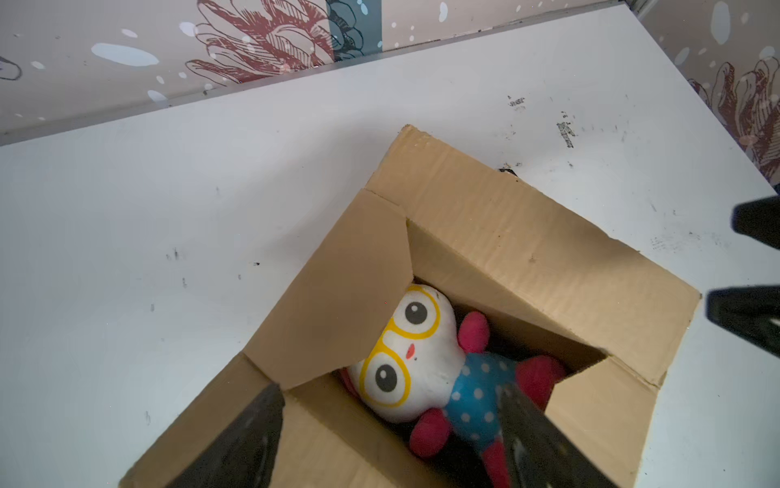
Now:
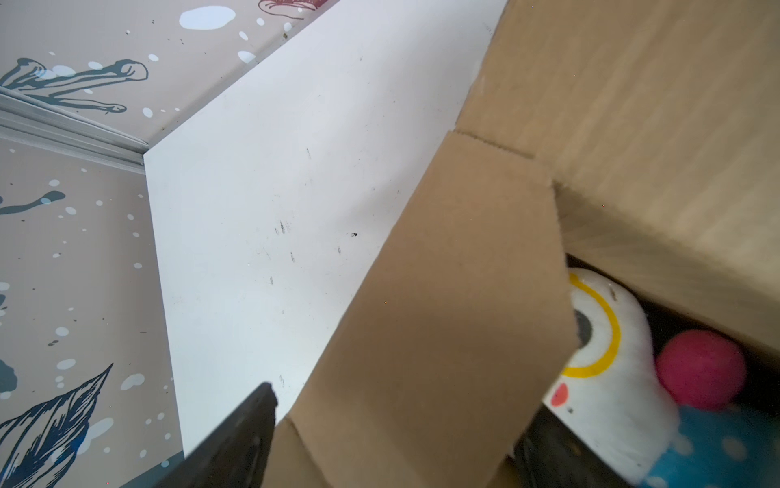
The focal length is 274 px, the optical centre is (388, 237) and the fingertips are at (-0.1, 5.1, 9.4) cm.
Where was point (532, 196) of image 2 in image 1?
[397, 223]
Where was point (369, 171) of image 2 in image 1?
[278, 215]
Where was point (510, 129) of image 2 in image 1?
[391, 191]
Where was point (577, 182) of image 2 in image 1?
[415, 219]
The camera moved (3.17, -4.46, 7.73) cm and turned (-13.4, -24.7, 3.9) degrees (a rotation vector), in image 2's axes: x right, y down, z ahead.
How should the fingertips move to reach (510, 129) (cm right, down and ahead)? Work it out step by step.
Same point in image 1: (391, 191)
Lens distortion: small
Corrected for the turn = (391, 191) rotated by (13.4, 24.7, -3.9) degrees = (517, 106)
Parallax in y = 106 - 129 = -23 px
Pixels from centre = 106 - 237 = -131 px
Depth = (focal length * move down - pixels from centre * move ahead) / parallax = (274 * (-4.46) - (-131) * 7.73) / (-23) = (-1222.04 - (-1012.63)) / (-23) = -209.41 / (-23) = 9.1 cm
Right of the camera ≈ 4.1 cm
Down from the camera ≈ -3.4 cm
Offset = (right, down, depth) - fingertips = (4.1, -3.4, 9.1) - (-0.1, 5.1, 9.4) = (4.2, -8.5, -0.3) cm
Between the fingers? no
